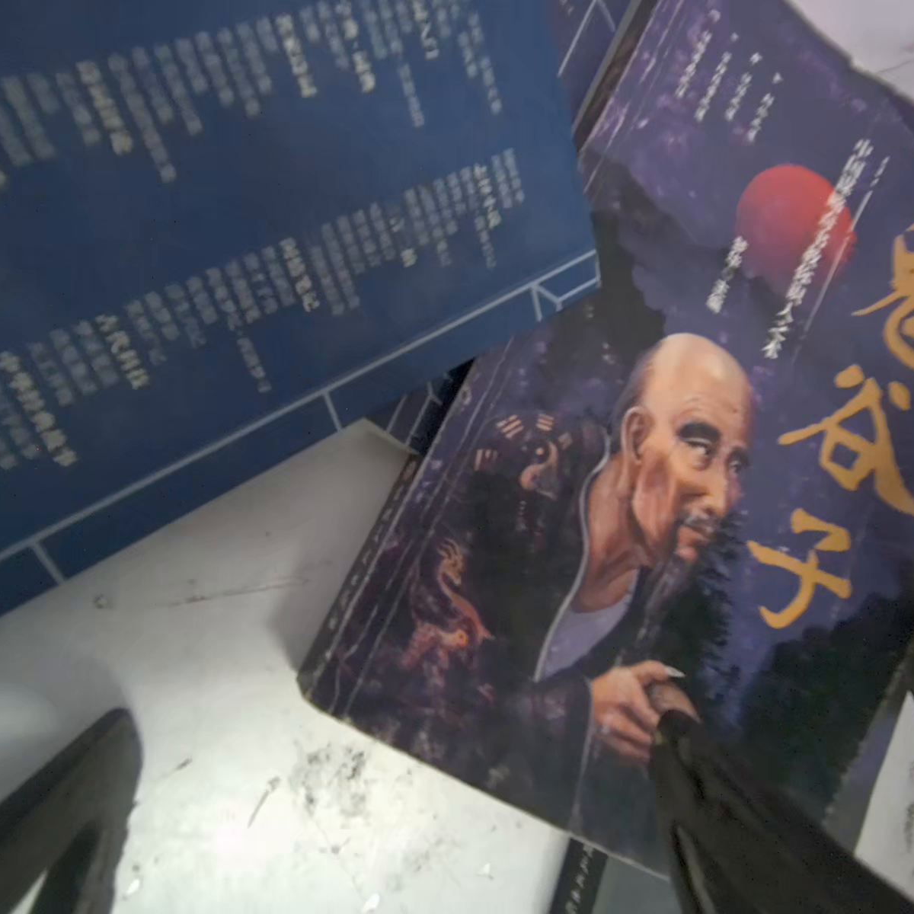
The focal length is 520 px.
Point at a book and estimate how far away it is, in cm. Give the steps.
Pixel: (679, 519)
Edge pixels: (536, 814), (895, 102)
Apparent size = sqrt((895 - 536)**2 + (814 - 102)**2) = 797 px
Physical size ~ 20.9 cm
Distance from the camera = focal length * physical size / apparent size = 520 * 20.9 / 797 = 13.6 cm
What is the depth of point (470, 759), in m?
0.111
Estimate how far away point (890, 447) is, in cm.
14.8
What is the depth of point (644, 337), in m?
0.130
